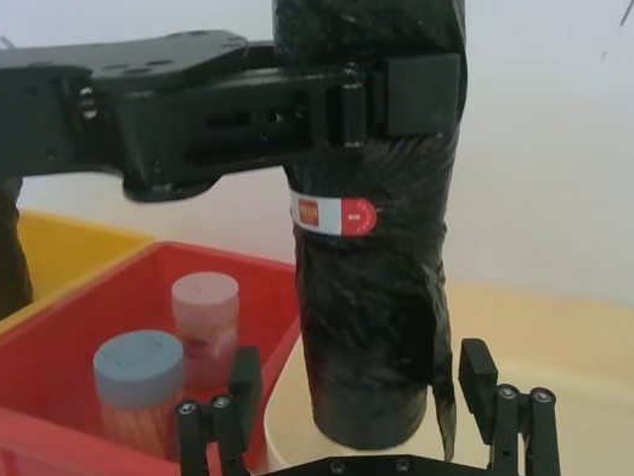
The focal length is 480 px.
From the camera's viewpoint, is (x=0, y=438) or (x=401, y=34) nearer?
(x=401, y=34)

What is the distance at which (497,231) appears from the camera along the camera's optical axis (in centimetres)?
44.1

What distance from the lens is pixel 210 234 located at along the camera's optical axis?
0.531m

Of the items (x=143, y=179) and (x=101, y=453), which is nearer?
(x=143, y=179)

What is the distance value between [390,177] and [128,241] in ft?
1.341

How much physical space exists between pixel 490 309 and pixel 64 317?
1.131 ft

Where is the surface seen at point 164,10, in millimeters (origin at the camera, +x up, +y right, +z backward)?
(216, -144, -461)

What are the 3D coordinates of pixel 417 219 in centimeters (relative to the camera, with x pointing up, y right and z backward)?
(0.5, 2.6, -12.2)

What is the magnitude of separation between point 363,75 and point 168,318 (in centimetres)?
39.8

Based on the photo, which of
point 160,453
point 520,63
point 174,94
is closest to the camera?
point 174,94

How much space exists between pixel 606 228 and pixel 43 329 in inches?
17.90

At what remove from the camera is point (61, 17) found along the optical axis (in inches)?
19.39

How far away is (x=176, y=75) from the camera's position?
0.091m

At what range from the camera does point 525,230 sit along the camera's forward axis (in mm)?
431

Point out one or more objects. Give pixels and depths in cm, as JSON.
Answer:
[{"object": "red-and-white label", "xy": [332, 215], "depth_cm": 12.1}, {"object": "garbage bag", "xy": [368, 273], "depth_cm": 12.8}]

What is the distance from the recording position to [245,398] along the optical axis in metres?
0.152

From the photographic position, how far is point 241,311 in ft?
1.480

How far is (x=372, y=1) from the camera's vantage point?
10.0cm
